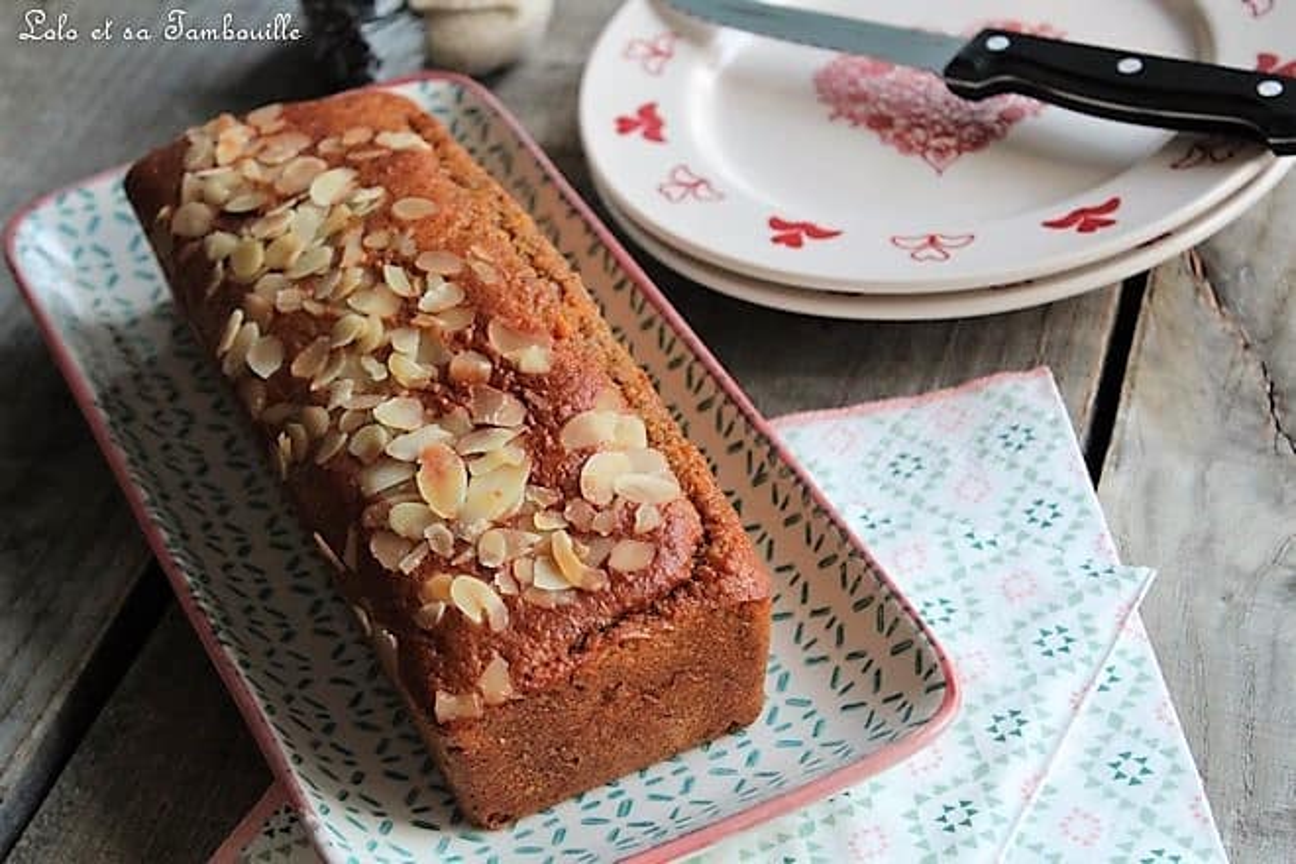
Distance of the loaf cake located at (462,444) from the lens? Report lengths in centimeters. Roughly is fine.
It's about 71 cm away.
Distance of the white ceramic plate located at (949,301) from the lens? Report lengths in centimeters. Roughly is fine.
It's about 81 cm away.
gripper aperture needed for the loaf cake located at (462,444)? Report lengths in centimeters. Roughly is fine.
Approximately 9 cm.
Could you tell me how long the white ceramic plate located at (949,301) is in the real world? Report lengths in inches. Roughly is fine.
It comes to about 8 in.
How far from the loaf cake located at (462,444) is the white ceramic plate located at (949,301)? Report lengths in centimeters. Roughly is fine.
They're about 17 cm apart.
